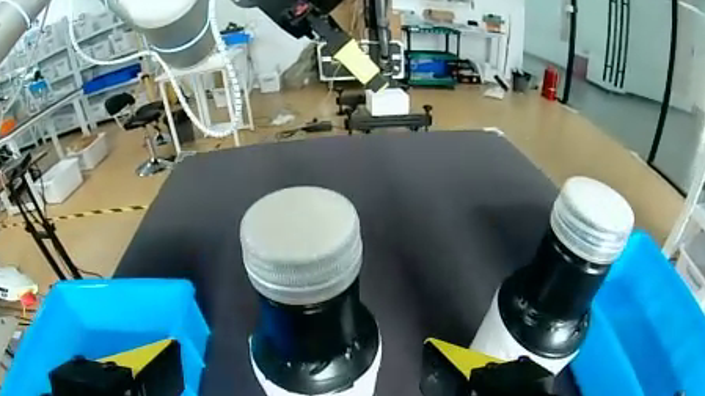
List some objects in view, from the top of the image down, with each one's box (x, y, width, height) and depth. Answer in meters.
1. white storage bin: [85, 38, 28, 22], 2.974 m
2. blue plastic bin: [82, 63, 59, 31], 3.127 m
3. red fire extinguisher: [542, 66, 17, 35], 2.964 m
4. white storage bin: [259, 72, 22, 21], 3.614 m
5. black office chair: [122, 101, 52, 75], 2.070 m
6. white storage bin: [72, 132, 38, 39], 2.460 m
7. white storage bin: [36, 157, 47, 47], 2.078 m

